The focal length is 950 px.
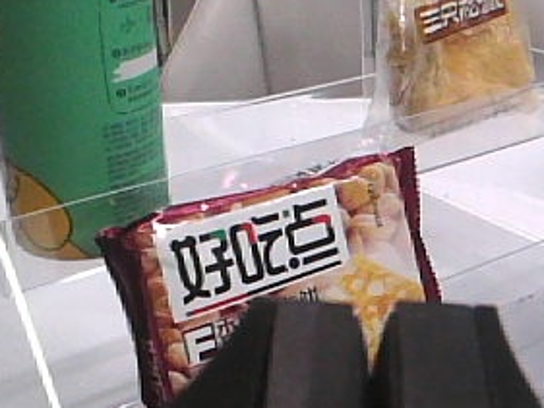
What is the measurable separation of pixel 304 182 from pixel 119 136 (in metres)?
0.076

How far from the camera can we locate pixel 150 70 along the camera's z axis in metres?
0.384

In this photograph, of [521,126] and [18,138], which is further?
[521,126]

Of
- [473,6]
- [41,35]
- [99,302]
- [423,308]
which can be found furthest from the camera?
[99,302]

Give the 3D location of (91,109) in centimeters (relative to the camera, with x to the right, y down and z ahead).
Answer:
(-6.8, -3.7, 37.3)

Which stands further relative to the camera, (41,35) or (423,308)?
(41,35)

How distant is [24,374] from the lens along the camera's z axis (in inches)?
20.23

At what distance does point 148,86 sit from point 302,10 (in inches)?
27.65

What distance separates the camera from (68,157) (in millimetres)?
378

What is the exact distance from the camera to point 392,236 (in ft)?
1.336

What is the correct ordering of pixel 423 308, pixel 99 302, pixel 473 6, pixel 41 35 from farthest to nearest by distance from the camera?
pixel 99 302
pixel 473 6
pixel 41 35
pixel 423 308

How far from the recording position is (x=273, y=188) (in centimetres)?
38.2

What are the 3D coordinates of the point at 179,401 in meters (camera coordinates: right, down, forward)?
(-0.009, 0.019, 0.094)

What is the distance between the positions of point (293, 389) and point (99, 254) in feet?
0.999

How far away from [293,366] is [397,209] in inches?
12.32

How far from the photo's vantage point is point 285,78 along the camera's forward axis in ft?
3.451

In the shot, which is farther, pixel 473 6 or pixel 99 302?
pixel 99 302

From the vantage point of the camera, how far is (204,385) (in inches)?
3.82

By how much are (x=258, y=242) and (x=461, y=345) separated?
272 millimetres

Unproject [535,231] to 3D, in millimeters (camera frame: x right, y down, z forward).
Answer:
(178, 19, 630)

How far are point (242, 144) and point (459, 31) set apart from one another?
0.378 metres

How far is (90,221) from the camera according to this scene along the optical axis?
38.5 cm

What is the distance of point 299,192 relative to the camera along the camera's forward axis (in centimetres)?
38.5
